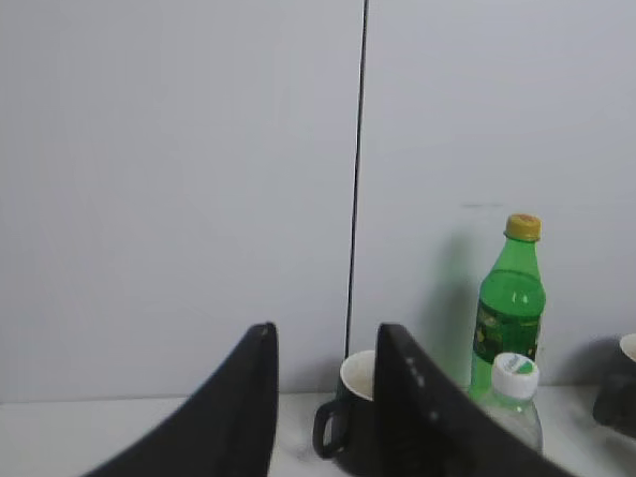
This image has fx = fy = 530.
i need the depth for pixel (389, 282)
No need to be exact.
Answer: Pixel (389, 282) sits 59 centimeters from the camera.
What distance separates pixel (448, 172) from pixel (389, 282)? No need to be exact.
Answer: Between pixel (448, 172) and pixel (389, 282), the distance is 14 centimeters.
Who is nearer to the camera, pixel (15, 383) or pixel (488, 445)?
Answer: In this photo, of pixel (15, 383) and pixel (488, 445), the one closer to the camera is pixel (488, 445).
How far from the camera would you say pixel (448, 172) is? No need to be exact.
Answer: The picture puts pixel (448, 172) at a depth of 55 centimeters.
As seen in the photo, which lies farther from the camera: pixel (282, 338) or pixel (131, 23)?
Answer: Given pixel (282, 338) and pixel (131, 23), the farther one from the lens is pixel (282, 338).
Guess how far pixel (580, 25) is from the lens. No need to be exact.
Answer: The camera's distance to pixel (580, 25) comes out to 52 centimeters.
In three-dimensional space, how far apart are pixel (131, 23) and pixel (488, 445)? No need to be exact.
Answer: Taking depth into account, pixel (131, 23) and pixel (488, 445) are 50 centimeters apart.
